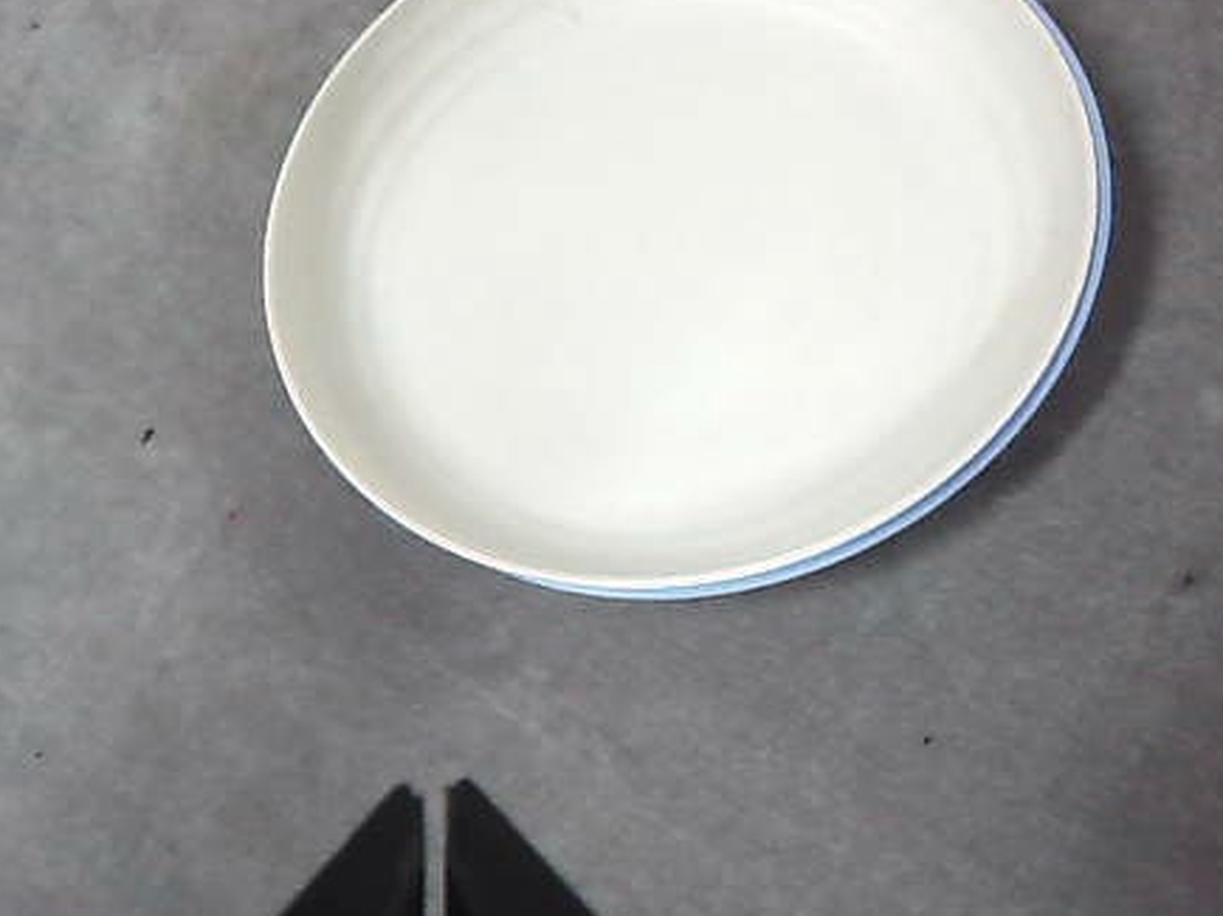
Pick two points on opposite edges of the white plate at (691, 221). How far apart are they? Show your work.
Physical span: about 20.9 cm
Opposite edges: (269, 238), (1106, 238)
Span in pixels = 1106 - 269 = 837 px
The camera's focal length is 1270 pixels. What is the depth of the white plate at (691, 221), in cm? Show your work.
Depth = focal length * physical span / span in pixels = 1270 * 20.9 / 837 = 31.7 cm
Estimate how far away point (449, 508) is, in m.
0.324
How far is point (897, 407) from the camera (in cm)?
30.0
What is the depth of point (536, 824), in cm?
31.0
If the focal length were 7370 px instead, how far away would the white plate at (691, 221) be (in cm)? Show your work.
Depth = focal length * physical span / span in pixels = 7370 * 20.9 / 837 = 184.0 cm
